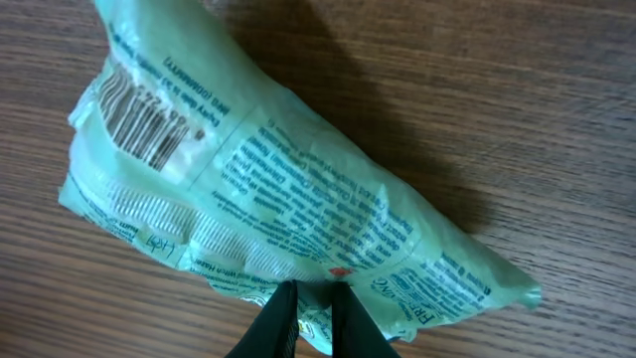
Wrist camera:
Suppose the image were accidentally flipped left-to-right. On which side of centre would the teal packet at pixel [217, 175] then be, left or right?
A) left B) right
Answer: B
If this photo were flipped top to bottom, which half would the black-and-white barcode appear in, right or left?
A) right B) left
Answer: B
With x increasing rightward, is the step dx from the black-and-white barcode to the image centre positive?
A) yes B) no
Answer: A
